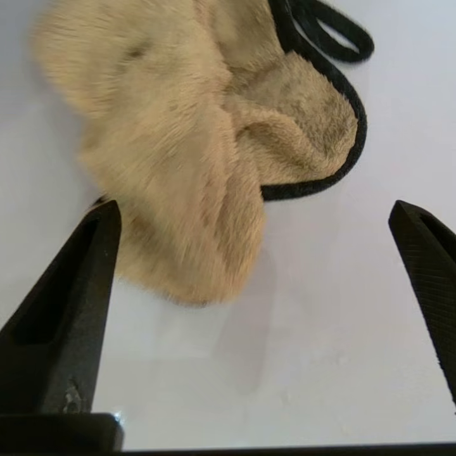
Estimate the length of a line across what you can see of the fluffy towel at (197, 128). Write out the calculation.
Real span ≈ 12.2 cm
Edge pixels: (87, 170), (327, 79)
Apparent span = √((327 − 87)² + (170 − 79)²) = 257 px
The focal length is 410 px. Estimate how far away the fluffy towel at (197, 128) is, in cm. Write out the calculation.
Distance from the camera = focal length × real span / apparent span = 410 × 12.2 / 257 = 19.5 cm
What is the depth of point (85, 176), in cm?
19.4
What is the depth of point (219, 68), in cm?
18.4
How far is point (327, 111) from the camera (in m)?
0.197
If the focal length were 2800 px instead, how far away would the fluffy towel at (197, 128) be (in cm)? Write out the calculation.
Distance from the camera = focal length × real span / apparent span = 2800 × 12.2 / 257 = 132.9 cm
